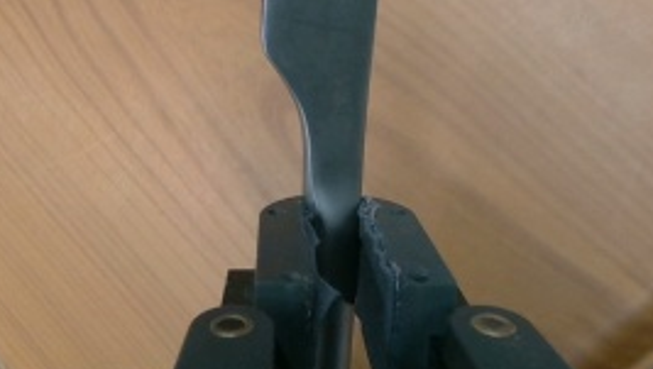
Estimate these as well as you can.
Question: Judging by depth only, is the spot at x=478, y=113 nearer to the viewer than the spot at x=138, y=204?
[A] Yes
[B] No
Answer: A

Question: Judging by depth only, is the spot at x=563, y=272 nearer to the viewer than the spot at x=321, y=169?
[A] No
[B] Yes
Answer: A

Question: Judging by depth only, is the spot at x=267, y=133 nearer to the viewer than the spot at x=363, y=240?
[A] Yes
[B] No
Answer: B

Question: What's the range from the camera to the spot at x=94, y=318?
[A] 7.8 centimeters
[B] 11.4 centimeters
[C] 5.3 centimeters
[D] 16.6 centimeters
Answer: D

Question: In three-dimensional space, how far apart are the spot at x=478, y=113 and the spot at x=563, y=272?
[A] 9.8 centimeters
[B] 4.6 centimeters
[C] 6.7 centimeters
[D] 14.4 centimeters
Answer: B

Question: In the actual world, the spot at x=138, y=204 is how far from the spot at x=267, y=133?
[A] 4.9 centimeters
[B] 45.2 centimeters
[C] 21.6 centimeters
[D] 10.3 centimeters
Answer: A

